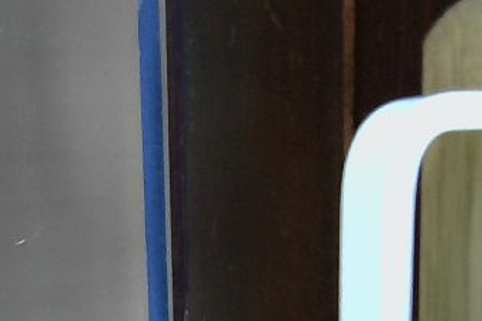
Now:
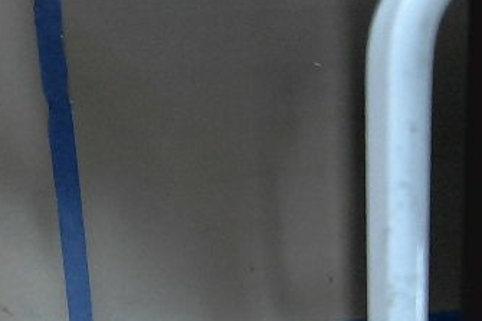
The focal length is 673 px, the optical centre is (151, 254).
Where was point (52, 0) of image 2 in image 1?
out of view
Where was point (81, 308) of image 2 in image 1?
out of view
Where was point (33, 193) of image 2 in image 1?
out of view
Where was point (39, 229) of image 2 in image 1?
out of view
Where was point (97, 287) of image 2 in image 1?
out of view
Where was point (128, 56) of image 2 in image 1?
out of view
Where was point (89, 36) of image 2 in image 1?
out of view
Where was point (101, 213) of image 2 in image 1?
out of view
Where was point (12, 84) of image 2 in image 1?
out of view
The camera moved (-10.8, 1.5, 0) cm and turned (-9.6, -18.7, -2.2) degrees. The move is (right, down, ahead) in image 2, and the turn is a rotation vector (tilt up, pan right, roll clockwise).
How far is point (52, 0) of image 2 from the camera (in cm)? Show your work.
In image 1: out of view, so can't triangulate
Depth by eye ≈ 25.2 cm
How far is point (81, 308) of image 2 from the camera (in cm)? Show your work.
In image 1: out of view, so can't triangulate
Depth by eye ≈ 28.9 cm
